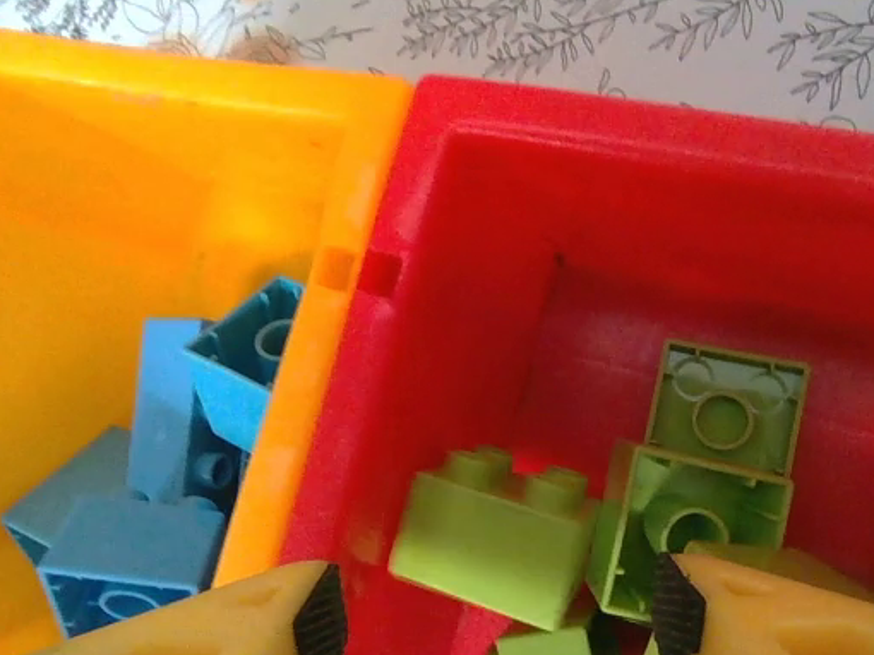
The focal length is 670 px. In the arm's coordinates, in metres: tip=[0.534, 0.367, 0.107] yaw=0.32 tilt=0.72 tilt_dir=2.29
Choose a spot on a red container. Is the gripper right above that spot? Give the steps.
Red container: pixel (562, 232)
Going straight down, the gripper lands at: (560, 557)
Offset right in the picture ~ 0.001 m
Offset up in the picture ~ 0.068 m
Picture right, in the arm's axes = (cos(yaw), sin(yaw)) = (cos(0.32), sin(0.32)) = (0.949, 0.315)
Picture up, in the arm's axes = (-sin(yaw), cos(yaw)) = (-0.315, 0.949)
Move = offset right * picture right + offset up * picture up = 0.001 * (0.949, 0.315) + 0.068 * (-0.315, 0.949) = (-0.020, 0.065) m
Goal = tip + move = (0.534, 0.367) + (-0.020, 0.065) = (0.514, 0.432) m
Distance to move = sqrt((-0.020)**2 + 0.065**2) = 0.068 m
Lined up (within 0.02 m)? 0.068 >= 0.02, so no
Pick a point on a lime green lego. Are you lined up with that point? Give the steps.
Lime green lego: pixel (494, 539)
Going straight down, the gripper lands at: (560, 557)
Offset right in the picture ~ -0.013 m
Offset up in the picture ~ 0.003 m
Picture right, in the arm's axes = (cos(yaw), sin(yaw)) = (cos(0.32), sin(0.32)) = (0.949, 0.315)
Picture up, in the arm's axes = (-sin(yaw), cos(yaw)) = (-0.315, 0.949)
Move = offset right * picture right + offset up * picture up = -0.013 * (0.949, 0.315) + 0.003 * (-0.315, 0.949) = (-0.013, -0.001) m
Goal = tip + move = (0.534, 0.367) + (-0.013, -0.001) = (0.521, 0.366) m
Distance to move = sqrt((-0.013)**2 + (-0.001)**2) = 0.013 m
Lined up (within 0.02 m)? 0.013 < 0.02, so yes
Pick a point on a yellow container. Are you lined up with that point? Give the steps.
Yellow container: pixel (120, 187)
Going straight down, the gripper lands at: (560, 557)
Offset right in the picture ~ -0.116 m
Offset up in the picture ~ 0.092 m
Picture right, in the arm's axes = (cos(yaw), sin(yaw)) = (cos(0.32), sin(0.32)) = (0.949, 0.315)
Picture up, in the arm's axes = (-sin(yaw), cos(yaw)) = (-0.315, 0.949)
Move = offset right * picture right + offset up * picture up = -0.116 * (0.949, 0.315) + 0.092 * (-0.315, 0.949) = (-0.139, 0.051) m
Goal = tip + move = (0.534, 0.367) + (-0.139, 0.051) = (0.395, 0.418) m
Distance to move = sqrt((-0.139)**2 + 0.051**2) = 0.148 m
Lined up (within 0.02 m)? 0.148 >= 0.02, so no
